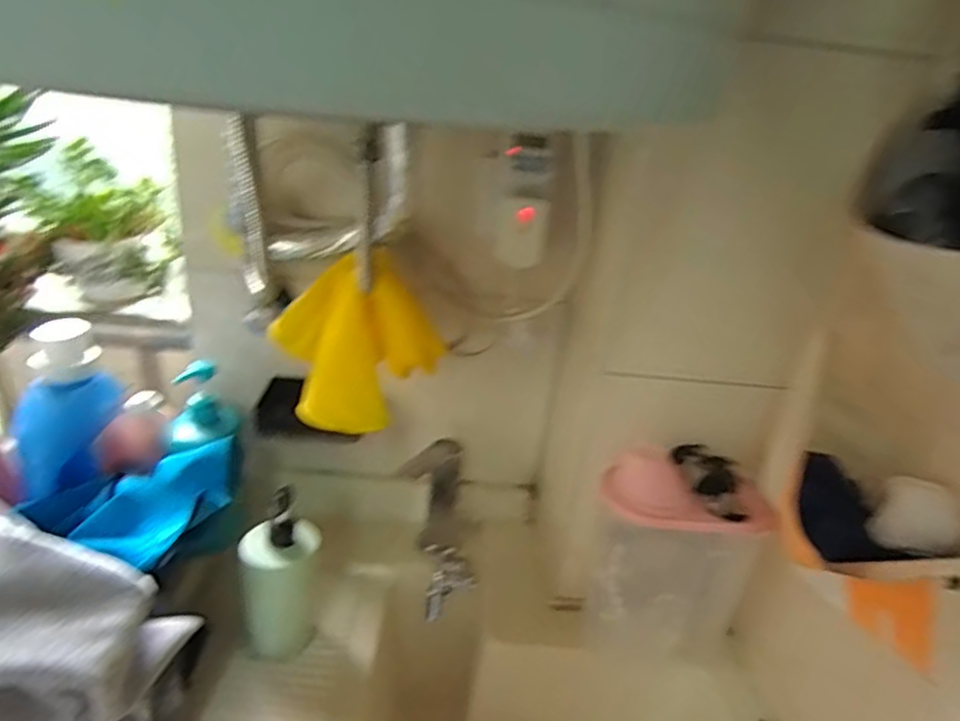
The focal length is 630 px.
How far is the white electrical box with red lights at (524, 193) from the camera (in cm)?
65.3
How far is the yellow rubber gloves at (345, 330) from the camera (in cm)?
61.6
